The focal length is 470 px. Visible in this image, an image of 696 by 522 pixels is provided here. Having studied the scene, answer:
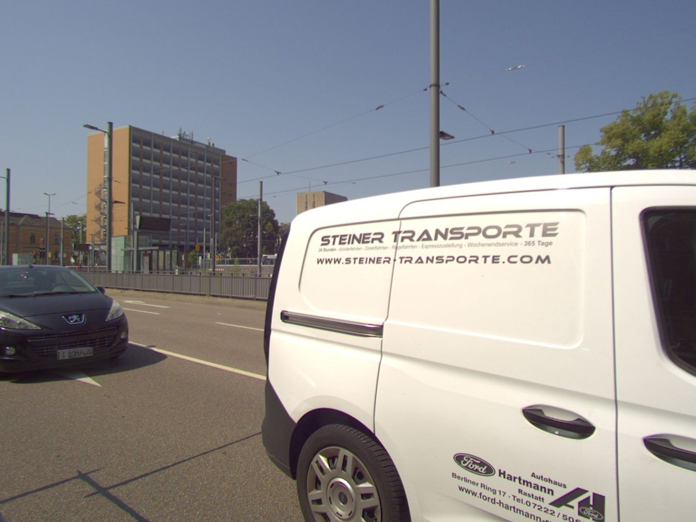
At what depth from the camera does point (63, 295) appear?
21.0ft

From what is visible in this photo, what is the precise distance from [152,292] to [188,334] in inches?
516

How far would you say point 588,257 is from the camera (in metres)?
1.60

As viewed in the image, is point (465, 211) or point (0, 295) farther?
point (0, 295)

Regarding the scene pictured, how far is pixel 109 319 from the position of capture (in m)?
6.47

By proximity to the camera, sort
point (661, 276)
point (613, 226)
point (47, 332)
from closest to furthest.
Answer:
point (661, 276) → point (613, 226) → point (47, 332)

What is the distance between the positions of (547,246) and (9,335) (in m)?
6.13

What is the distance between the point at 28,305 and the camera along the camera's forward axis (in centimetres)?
596

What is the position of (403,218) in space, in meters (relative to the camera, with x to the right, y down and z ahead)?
(0.26, -0.19, 2.23)

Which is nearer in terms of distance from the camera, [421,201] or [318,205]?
[421,201]

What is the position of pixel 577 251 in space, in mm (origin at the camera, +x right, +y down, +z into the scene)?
(812, -35, 1692)

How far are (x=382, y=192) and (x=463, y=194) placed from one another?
0.52 m

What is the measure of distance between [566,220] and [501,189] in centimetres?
29

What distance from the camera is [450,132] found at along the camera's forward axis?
205 cm

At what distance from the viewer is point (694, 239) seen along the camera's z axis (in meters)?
1.50

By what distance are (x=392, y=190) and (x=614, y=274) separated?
3.58ft

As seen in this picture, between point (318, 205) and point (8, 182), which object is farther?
point (8, 182)

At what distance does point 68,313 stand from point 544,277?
6340 mm

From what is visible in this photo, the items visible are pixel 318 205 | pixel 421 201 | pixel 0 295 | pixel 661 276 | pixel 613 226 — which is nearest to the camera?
pixel 661 276

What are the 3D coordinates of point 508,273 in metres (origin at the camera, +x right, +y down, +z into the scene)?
(0.58, 0.04, 1.73)

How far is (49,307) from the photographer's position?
5921 millimetres

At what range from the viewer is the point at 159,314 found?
1404cm

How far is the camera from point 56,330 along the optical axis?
5.79 meters
